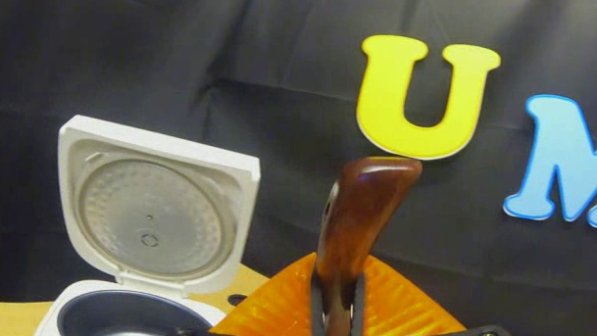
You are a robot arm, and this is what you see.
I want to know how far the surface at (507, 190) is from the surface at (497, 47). ~37.8 centimeters
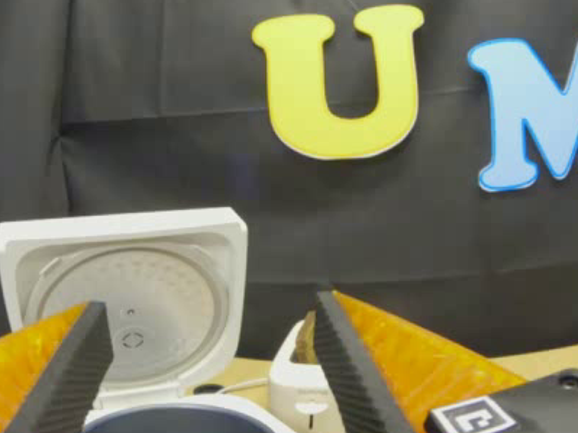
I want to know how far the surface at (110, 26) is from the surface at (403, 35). ~72.6 centimeters
